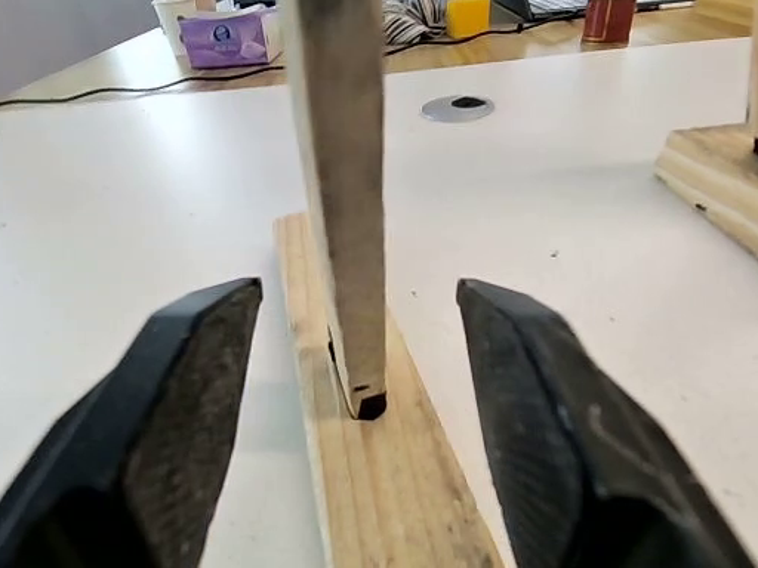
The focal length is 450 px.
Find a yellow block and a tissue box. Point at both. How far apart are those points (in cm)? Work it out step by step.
Yellow block: pixel (468, 12), depth ≈ 64.0 cm
Tissue box: pixel (234, 39), depth ≈ 65.6 cm
Gap in the image plane ≈ 33.9 cm
Depth gap = 65.6 − 64.0 = 1.6 cm
Distance = √(gap in the image plane² + depth gap²) = √(33.9² + 1.6²) = 33.9 cm
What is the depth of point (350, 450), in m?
0.112
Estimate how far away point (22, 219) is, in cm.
28.4
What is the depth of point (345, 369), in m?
0.097
